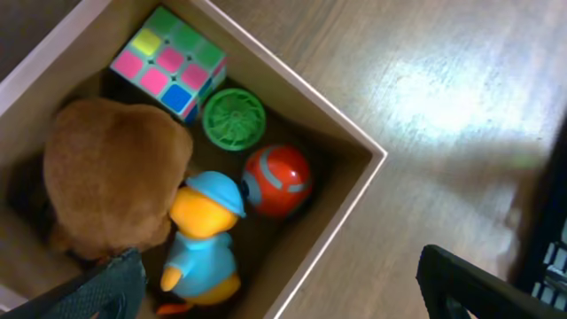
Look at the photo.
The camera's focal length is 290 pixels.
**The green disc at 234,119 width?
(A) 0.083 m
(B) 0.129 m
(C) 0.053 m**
C

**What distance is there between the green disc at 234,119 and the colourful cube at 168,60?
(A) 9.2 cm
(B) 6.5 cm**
B

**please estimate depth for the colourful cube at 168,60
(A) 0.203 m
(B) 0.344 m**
A

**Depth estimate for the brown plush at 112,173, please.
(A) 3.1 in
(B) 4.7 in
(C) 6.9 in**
C

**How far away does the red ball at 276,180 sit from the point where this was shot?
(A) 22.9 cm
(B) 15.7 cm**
A

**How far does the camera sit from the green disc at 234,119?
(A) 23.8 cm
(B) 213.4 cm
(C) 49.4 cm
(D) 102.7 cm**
A

